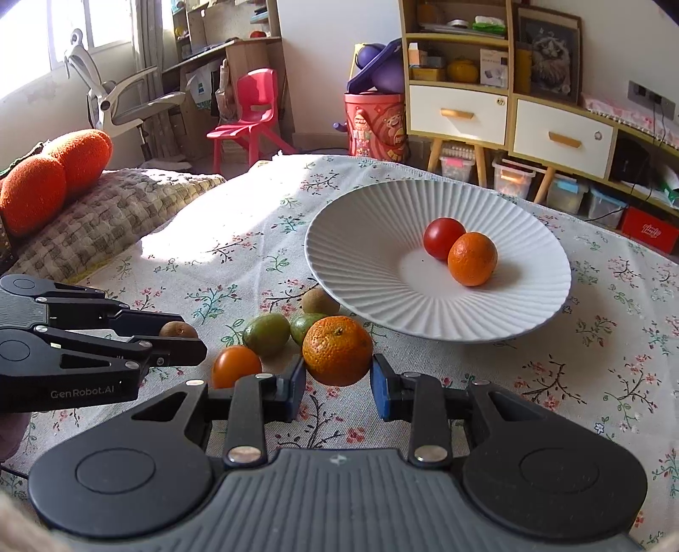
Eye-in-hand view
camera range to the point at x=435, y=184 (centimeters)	30.4
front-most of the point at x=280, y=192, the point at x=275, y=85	point at x=280, y=192
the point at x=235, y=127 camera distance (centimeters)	127.3
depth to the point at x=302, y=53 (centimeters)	131.4
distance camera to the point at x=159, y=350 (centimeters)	15.8
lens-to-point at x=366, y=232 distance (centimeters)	27.5
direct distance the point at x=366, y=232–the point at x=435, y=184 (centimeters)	10.0
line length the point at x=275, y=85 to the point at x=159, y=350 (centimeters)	141.5
